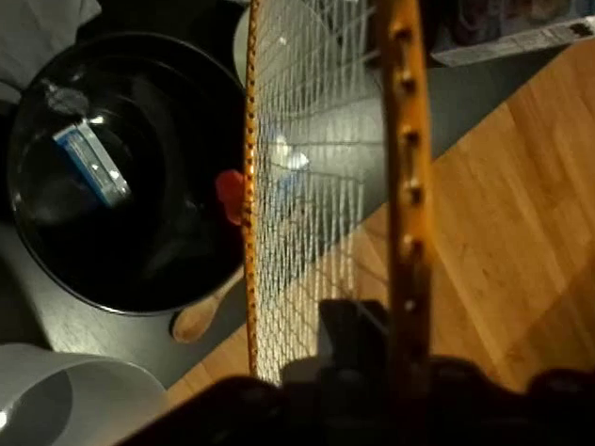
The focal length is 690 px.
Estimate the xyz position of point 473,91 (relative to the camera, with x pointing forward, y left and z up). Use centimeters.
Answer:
(128.1, -31.0, 23.3)

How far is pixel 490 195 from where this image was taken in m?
2.350

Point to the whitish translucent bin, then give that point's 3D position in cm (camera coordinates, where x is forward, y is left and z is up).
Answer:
(6, 444), at (85.8, 37.9, -28.9)

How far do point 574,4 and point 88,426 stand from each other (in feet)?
2.855

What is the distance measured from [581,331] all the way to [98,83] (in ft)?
7.247

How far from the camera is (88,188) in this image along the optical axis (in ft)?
2.942

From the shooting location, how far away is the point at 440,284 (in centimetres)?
222.7

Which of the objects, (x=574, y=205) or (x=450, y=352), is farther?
(x=574, y=205)

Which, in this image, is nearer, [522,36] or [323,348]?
[323,348]

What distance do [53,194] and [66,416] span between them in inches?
11.79

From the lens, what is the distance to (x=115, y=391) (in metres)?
0.815

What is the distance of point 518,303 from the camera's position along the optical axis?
2.414 m

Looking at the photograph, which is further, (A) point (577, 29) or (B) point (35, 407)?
(A) point (577, 29)

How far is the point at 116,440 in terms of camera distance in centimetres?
84.2

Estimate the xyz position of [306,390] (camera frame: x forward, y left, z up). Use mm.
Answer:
(130, -2, -32)

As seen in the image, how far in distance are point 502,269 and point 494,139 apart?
43.1 centimetres

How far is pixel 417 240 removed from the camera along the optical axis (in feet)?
0.379

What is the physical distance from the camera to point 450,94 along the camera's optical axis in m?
1.255
